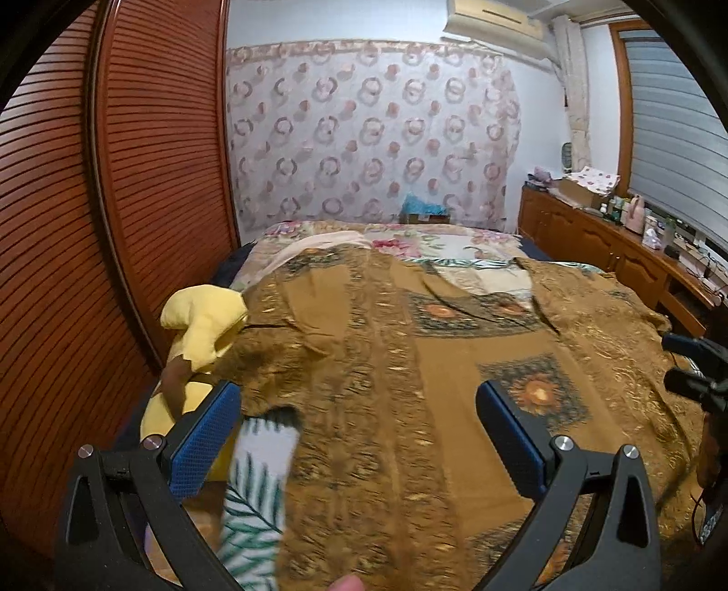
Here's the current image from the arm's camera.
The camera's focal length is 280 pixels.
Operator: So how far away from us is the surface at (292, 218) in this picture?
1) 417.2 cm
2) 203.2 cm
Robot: 2
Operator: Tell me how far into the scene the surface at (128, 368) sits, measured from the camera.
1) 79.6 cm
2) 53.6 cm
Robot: 2
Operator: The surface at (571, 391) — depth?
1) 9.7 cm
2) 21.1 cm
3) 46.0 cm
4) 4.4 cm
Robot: 2
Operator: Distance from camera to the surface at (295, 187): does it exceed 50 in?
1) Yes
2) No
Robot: 1
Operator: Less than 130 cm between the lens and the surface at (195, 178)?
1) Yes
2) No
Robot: 1
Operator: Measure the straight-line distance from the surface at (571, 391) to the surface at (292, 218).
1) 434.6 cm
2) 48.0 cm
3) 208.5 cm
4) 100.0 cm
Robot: 3
